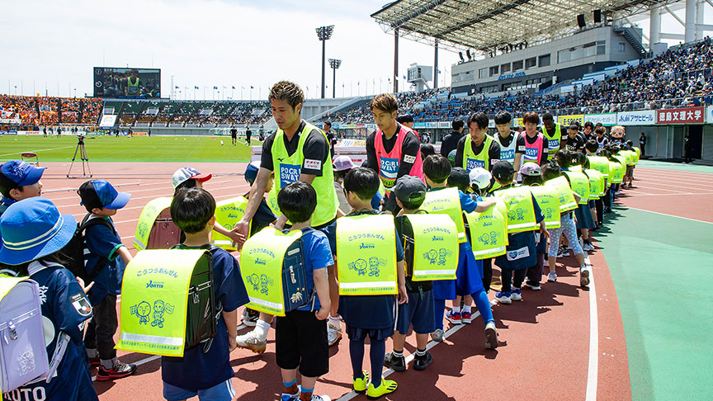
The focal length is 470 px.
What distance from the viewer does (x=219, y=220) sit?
5.38 meters

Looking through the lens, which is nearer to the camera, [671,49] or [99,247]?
[99,247]

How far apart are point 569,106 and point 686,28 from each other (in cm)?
1014

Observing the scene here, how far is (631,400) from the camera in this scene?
12.5 ft

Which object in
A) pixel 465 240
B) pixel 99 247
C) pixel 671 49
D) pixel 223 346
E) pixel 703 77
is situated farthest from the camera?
pixel 671 49

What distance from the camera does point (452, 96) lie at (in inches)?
2645

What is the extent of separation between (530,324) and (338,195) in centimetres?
288

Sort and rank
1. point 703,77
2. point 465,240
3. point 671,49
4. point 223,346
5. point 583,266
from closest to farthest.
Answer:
point 223,346 → point 465,240 → point 583,266 → point 703,77 → point 671,49

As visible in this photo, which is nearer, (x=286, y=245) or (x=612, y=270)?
(x=286, y=245)

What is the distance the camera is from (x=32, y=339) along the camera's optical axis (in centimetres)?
213

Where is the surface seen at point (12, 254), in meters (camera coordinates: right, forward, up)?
(-1.74, 2.34, -0.27)

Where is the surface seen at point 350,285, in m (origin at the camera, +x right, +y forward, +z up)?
(-0.05, 3.38, -0.61)

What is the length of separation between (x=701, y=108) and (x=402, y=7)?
35.2 m

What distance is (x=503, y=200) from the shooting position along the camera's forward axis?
5724mm

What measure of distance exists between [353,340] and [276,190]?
151 centimetres

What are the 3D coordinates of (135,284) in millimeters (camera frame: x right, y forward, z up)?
(-1179, 2480, -447)

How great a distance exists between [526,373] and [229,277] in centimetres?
298

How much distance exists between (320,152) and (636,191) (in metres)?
16.6

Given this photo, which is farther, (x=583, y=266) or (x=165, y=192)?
(x=165, y=192)

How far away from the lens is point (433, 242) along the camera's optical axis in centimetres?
384

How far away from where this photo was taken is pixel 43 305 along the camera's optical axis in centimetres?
230

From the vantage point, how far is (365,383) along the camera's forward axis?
3.94 meters

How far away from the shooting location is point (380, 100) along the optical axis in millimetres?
4890
